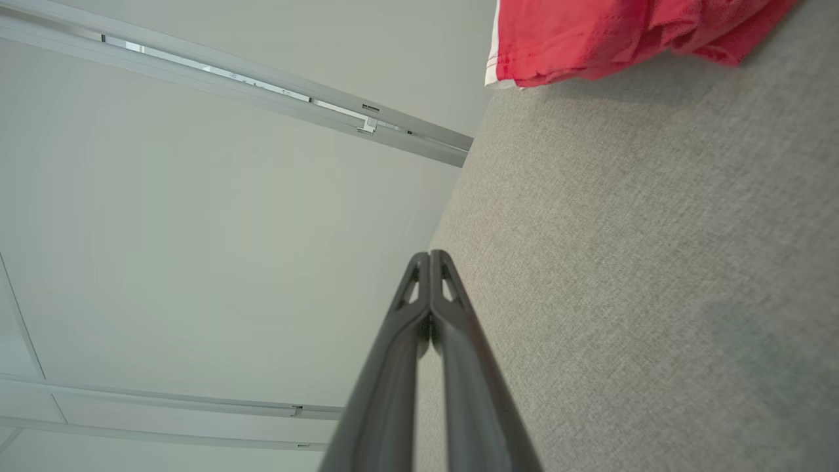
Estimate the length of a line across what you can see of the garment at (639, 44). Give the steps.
Physical span ≈ 15.0 cm
Edges: (492, 44), (758, 44)
Span in the image = 758 − 492 = 266 px
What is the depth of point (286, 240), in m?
0.793
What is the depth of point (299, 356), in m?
1.001
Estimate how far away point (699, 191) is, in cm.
13.2
